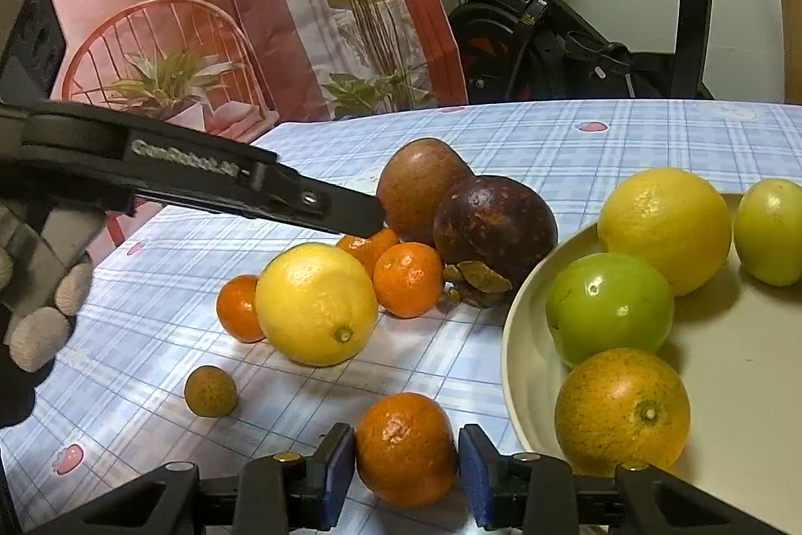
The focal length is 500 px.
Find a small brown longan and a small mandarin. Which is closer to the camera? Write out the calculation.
Small brown longan: pixel (211, 390), depth: about 22.1 cm
Small mandarin: pixel (404, 450), depth: about 13.0 cm
Depths: 13.0 < 22.1
Answer: small mandarin
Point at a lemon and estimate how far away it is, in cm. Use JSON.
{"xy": [666, 228], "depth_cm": 17.0}
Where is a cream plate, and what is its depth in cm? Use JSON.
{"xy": [771, 407], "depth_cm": 14.2}
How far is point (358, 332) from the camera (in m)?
0.215
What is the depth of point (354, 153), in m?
0.471
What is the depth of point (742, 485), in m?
0.126
